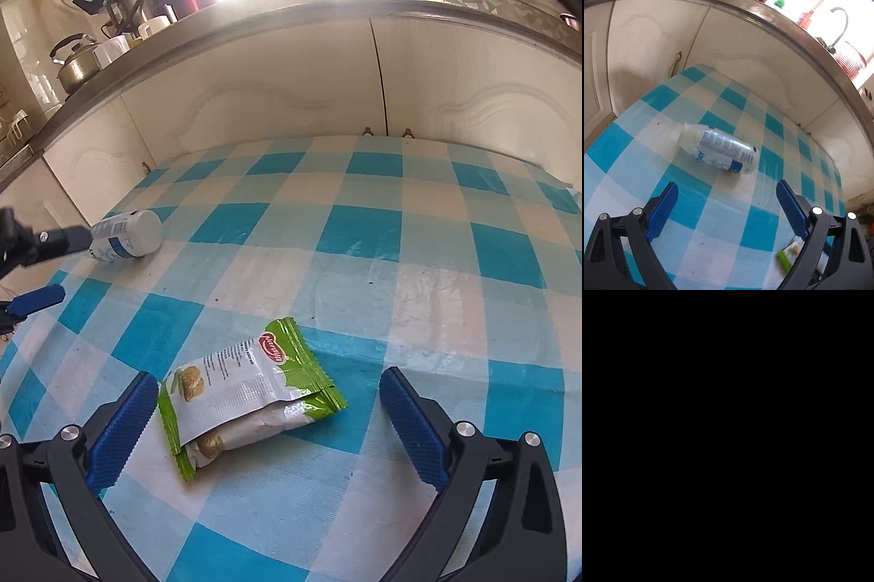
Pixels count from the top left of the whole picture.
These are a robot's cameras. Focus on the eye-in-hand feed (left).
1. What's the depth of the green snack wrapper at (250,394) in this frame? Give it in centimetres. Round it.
10 centimetres.
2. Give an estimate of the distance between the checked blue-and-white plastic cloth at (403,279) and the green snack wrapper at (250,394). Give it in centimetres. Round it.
11 centimetres.
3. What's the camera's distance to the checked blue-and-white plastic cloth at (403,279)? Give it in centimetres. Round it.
15 centimetres.
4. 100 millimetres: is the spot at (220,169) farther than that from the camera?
Yes.
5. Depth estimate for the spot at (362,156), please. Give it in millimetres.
264 millimetres.
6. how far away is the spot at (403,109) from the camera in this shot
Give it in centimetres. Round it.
26 centimetres.
